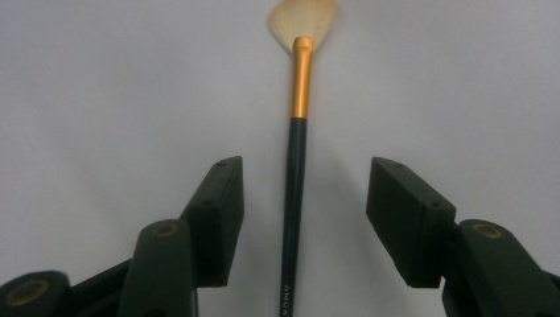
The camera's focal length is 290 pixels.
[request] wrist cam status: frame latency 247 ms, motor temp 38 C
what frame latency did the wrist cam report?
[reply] 247 ms
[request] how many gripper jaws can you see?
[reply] There are two gripper jaws in view.
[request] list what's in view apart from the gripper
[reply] Just a fan-shaped brush with a dark handle and a gold ferrule, on a pale surface.
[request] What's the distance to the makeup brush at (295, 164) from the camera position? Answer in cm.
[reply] 12.4cm.
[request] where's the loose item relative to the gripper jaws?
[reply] Between the jaws
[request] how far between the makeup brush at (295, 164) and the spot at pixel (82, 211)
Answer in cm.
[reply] 9.9cm.
